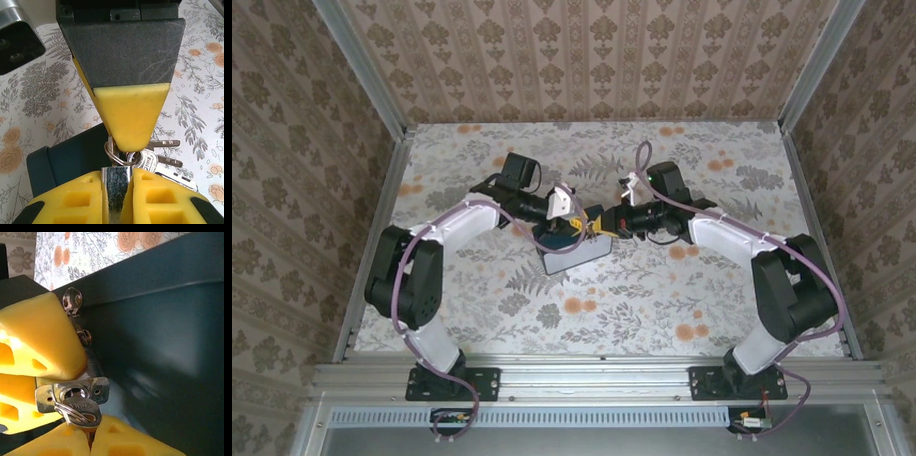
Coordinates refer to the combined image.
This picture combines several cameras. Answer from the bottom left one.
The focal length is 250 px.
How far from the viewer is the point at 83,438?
0.074 meters

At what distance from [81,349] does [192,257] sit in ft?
0.177

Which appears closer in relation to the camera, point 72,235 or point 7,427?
point 7,427

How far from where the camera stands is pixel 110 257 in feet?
1.048

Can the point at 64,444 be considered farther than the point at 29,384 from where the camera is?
No

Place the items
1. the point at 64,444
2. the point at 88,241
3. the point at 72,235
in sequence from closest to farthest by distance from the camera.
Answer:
the point at 64,444 < the point at 88,241 < the point at 72,235

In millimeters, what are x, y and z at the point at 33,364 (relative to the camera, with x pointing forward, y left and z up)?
(91, 30, -8)

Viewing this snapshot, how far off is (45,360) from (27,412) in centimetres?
2.9

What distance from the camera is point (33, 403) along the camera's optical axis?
0.329 ft

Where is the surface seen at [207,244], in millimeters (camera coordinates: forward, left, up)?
(73, -27, 29)

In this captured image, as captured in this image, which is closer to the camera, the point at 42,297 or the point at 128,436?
the point at 128,436

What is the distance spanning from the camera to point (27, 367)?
0.092 meters

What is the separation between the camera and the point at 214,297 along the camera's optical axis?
2.93 inches

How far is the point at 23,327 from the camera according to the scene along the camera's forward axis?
8.8cm

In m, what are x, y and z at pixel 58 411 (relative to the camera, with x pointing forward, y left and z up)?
(0.088, 0.020, -0.025)

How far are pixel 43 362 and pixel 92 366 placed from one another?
0.075ft

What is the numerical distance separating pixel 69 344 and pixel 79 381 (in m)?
0.017

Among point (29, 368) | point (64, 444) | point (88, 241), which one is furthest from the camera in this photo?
point (88, 241)

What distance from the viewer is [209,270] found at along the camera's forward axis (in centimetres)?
7.3

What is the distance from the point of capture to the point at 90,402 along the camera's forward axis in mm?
89

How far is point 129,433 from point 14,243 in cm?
65.5

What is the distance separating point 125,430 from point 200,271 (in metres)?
0.054

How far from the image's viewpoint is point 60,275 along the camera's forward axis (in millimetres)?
457
